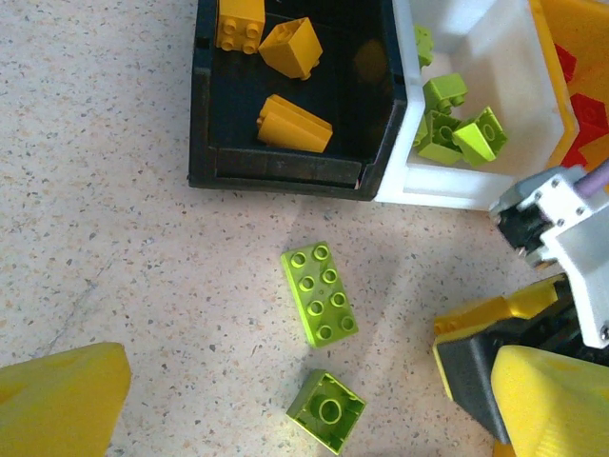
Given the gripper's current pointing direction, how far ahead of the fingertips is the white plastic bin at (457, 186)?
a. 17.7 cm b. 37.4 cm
a
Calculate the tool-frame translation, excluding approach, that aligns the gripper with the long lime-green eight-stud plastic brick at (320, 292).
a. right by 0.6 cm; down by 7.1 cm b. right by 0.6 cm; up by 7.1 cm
a
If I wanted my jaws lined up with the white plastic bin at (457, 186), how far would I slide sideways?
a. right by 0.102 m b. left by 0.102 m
a
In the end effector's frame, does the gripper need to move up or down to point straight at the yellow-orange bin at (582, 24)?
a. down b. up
b
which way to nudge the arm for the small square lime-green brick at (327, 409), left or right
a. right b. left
a
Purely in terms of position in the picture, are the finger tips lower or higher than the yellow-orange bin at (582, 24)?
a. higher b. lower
b
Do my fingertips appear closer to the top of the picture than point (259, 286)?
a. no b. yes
a
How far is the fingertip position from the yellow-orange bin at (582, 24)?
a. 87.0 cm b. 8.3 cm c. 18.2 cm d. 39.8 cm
d
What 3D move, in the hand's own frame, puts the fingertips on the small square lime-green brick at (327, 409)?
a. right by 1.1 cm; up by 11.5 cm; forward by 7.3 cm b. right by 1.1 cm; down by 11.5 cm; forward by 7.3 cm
b
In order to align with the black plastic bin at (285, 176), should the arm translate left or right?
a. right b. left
b
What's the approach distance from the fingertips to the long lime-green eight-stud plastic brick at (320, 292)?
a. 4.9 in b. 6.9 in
a
